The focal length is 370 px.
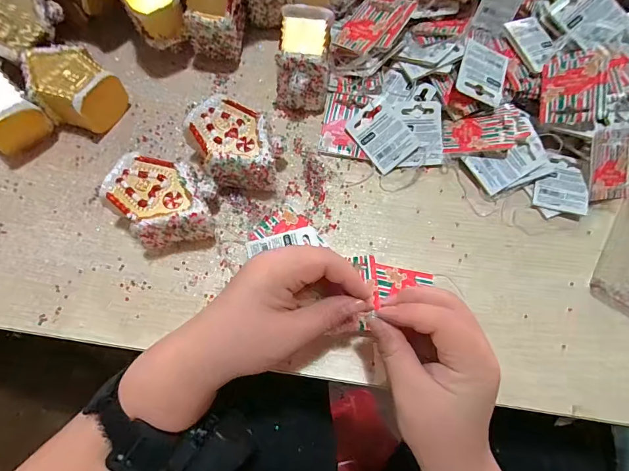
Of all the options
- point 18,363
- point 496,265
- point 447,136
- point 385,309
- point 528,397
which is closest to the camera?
point 385,309

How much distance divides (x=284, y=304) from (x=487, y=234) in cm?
20.3

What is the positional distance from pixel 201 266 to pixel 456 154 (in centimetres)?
24.7

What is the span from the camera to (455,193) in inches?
13.30

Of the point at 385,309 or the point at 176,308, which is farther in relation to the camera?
the point at 176,308

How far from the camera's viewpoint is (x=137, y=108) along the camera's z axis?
361 millimetres

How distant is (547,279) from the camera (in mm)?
309

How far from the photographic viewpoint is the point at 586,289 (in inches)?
12.04

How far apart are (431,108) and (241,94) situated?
0.188 m

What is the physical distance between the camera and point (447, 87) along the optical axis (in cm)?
35.8

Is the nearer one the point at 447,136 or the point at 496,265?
the point at 496,265

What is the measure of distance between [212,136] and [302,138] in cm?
9.2

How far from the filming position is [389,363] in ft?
0.744

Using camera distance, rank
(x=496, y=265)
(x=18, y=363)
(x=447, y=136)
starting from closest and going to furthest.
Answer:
(x=496, y=265), (x=447, y=136), (x=18, y=363)

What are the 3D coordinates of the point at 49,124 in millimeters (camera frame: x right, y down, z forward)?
(-240, -101, 334)

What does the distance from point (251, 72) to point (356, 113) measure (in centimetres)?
12.7

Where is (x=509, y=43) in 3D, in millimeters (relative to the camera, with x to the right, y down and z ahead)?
(190, -188, 359)

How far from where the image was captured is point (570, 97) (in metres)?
0.332

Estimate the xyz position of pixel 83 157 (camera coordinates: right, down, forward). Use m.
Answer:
(-0.211, -0.071, 0.337)

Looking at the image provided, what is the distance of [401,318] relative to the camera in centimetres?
22.8

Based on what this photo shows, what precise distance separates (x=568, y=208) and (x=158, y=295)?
14.07 inches

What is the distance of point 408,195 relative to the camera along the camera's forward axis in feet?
1.103
